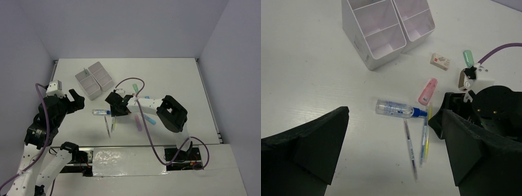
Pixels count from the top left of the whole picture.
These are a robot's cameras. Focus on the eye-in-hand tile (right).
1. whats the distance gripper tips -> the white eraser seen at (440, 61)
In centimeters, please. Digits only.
38.1
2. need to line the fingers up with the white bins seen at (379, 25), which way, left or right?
left
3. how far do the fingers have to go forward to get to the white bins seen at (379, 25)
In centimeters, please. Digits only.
33.9
